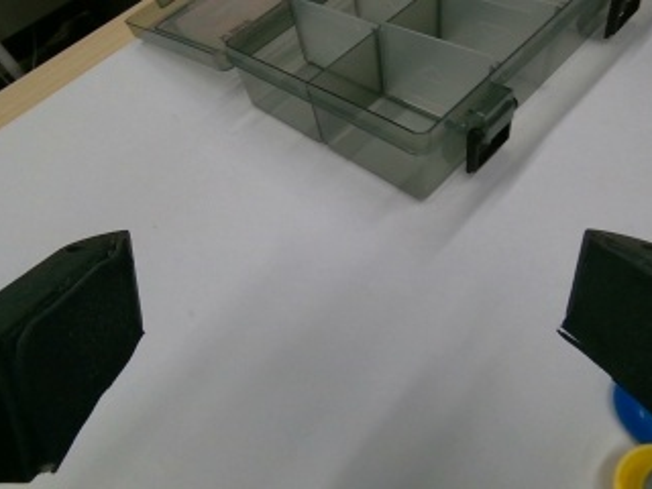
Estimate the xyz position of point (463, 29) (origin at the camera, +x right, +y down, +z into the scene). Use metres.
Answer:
(0.074, -0.115, 0.236)

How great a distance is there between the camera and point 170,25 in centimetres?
32.9

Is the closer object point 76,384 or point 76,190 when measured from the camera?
point 76,384

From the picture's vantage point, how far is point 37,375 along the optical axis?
61mm

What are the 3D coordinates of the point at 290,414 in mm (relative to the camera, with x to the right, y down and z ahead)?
(-13, 61, 159)

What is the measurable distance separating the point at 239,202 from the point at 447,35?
5.83 inches

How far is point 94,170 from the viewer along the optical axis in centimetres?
25.8

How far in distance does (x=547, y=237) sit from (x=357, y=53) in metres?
0.119

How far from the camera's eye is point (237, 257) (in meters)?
0.203

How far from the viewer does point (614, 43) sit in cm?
23.4

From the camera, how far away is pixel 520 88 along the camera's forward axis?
8.08 inches

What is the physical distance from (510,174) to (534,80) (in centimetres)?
5.4

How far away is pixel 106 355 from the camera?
78mm

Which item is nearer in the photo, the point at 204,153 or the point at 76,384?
the point at 76,384

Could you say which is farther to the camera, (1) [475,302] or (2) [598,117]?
(2) [598,117]

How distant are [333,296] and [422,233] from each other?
4.8cm

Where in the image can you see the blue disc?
[638,418]

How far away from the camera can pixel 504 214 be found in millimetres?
189
